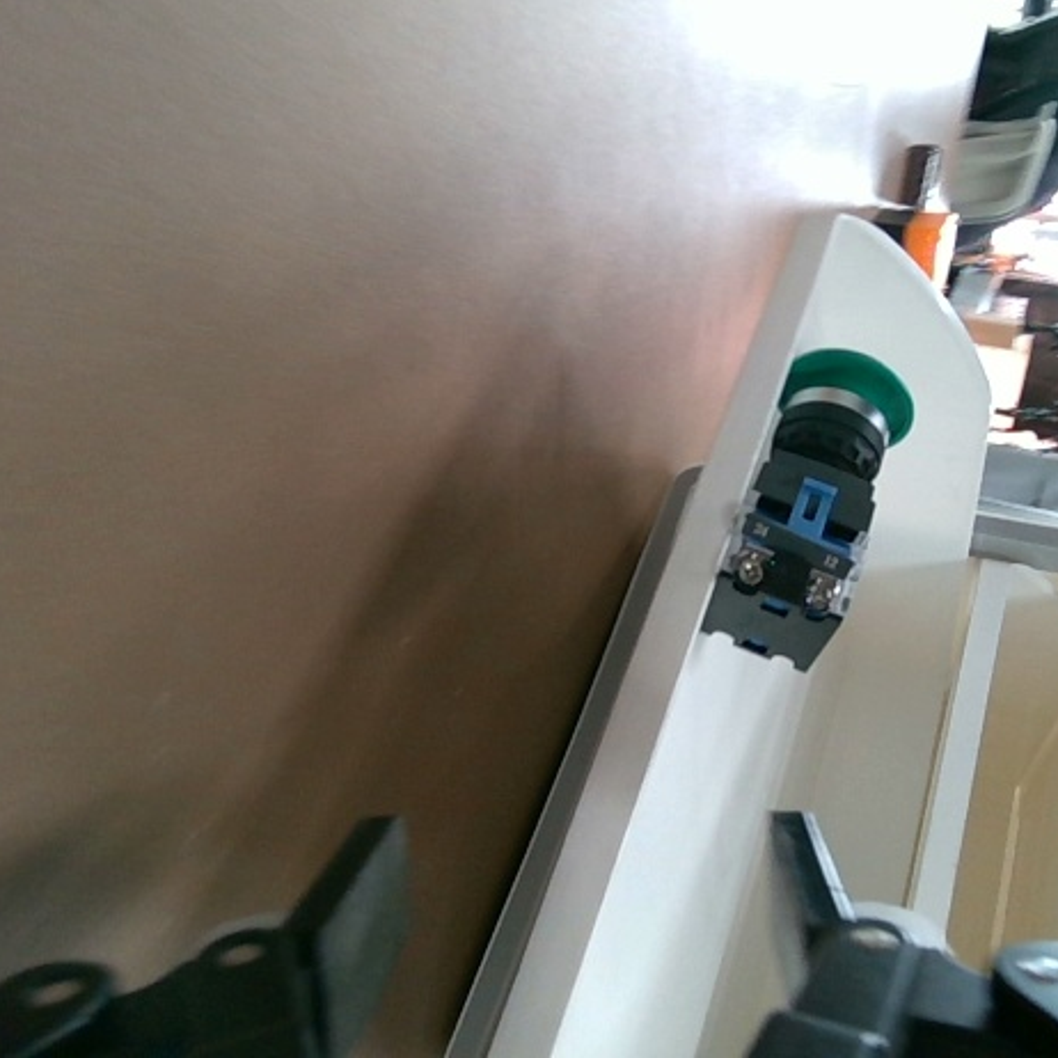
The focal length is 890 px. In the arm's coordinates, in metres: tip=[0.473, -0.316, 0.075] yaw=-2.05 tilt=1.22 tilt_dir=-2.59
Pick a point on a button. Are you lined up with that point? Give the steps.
Button: pixel (804, 520)
Going straight down, the gripper lands at: (244, 728)
Gap right in the picture ≈ 0.126 m
Gap up in the picture ≈ -0.003 m
Picture right, in the arm's axes = (cos(yaw), sin(yaw)) = (cos(-2.05), sin(-2.05)) = (-0.461, -0.887)
Picture up, in the arm's axes = (-sin(yaw), cos(yaw)) = (0.887, -0.461)
Move = gap right · picture right + gap up · picture up = 0.126 · (-0.461, -0.887) + (-0.003) · (0.887, -0.461) = (-0.061, -0.110) m
New position = tip + move = (0.473, -0.316) + (-0.061, -0.110) = (0.412, -0.426) m
Length of the move = √((-0.061)² + (-0.110)²) = 0.126 m
Lined up (within 0.02 m)? 0.126 ≥ 0.02, so no
